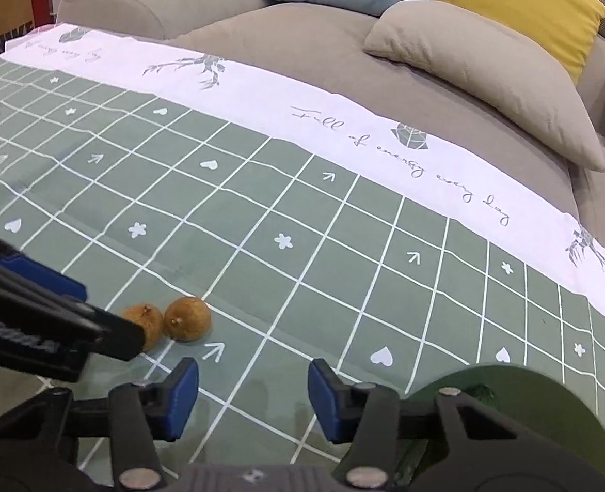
The distance from the camera to the spot at pixel <541, 73> comes out to 546 mm.
The range from the camera to the spot at pixel <226, 75> is 458 mm.
Looking through the camera, the spot at pixel <426, 291> is about 284 mm away.
Comparing the spot at pixel <113, 4> with the spot at pixel <520, 208>, the nearer to the camera is the spot at pixel <520, 208>.
The spot at pixel <426, 286> appears at a camera distance of 288 mm.
